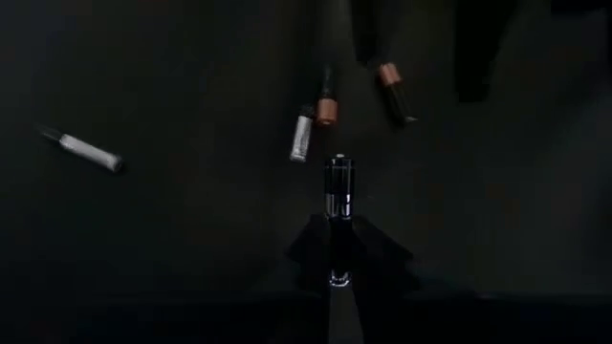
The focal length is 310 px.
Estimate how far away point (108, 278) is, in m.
0.171
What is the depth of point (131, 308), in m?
0.034
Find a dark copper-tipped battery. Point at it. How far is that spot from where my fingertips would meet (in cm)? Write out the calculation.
Where the fingertips would meet: at (336, 228), depth ≈ 11.0 cm
Dark copper-tipped battery: at (389, 76), depth ≈ 24.4 cm
Forward = object depth − fingertip depth = 24.4 − 11.0 = 13.4 cm
Right of the fingertips ≈ 5.4 cm
Down from the fingertips ≈ -9.6 cm
Total distance = √(forward² + right² + down²) = √(13.4² + 5.4² + (-9.6)²) = 17.3 cm
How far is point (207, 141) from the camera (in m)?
0.206
